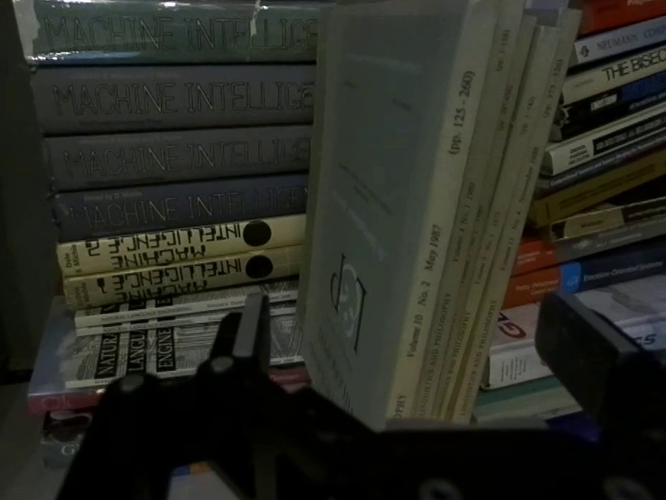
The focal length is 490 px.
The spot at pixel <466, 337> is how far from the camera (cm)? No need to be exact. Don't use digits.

twenty-eight centimetres

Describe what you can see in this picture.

My black gripper is in front of stacks of books, with several pale paperback volumes standing upright between the piles.

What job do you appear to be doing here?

Reaching for or handling books

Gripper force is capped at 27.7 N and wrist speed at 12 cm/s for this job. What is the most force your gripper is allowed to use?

My gripper force is capped at 27.7 N.

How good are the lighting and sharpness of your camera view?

Dim and somewhat blurry

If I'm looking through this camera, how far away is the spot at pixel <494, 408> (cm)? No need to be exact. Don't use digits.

forty-five centimetres

